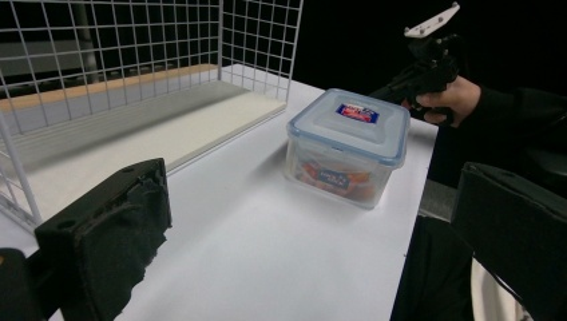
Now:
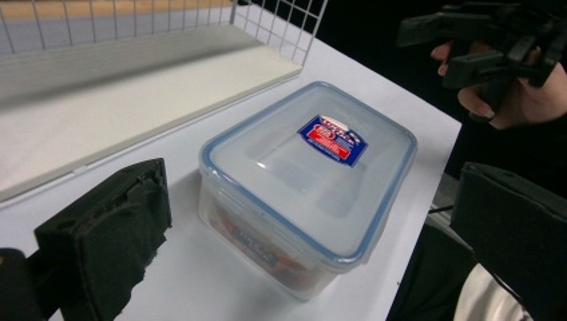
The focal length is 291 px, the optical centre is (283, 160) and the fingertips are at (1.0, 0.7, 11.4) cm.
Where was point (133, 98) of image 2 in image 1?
[149, 143]
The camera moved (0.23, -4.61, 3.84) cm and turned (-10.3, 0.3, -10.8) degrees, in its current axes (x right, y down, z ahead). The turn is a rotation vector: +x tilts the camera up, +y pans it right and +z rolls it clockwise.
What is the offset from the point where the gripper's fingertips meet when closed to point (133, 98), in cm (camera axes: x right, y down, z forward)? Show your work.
Match in image 1: (149, 143)
Lens distortion: small
With the camera's turn undone = (149, 143) rotated by (10.3, -0.3, 10.8) degrees = (153, 63)
Shift in y = 63 − 98 = -35 px
Pixels from centre = 63 − 160 = -97 px
Depth = (focal length × move down − pixels from centre × move ahead) ÷ shift = (291 × (-4.61) − (-97) × 3.84) ÷ (-35) = (-1341.51 − (-372.48)) ÷ (-35) = -969.03 ÷ (-35) = 27.7 cm
Right of the camera ≈ -14.4 cm
Down from the camera ≈ -6.0 cm
From the fingertips = (right, down, depth) − fingertips = (-14.4, -6.0, 27.7) − (1.0, 0.7, 11.4) = (-15.4, -6.7, 16.3) cm
Between the fingers? no
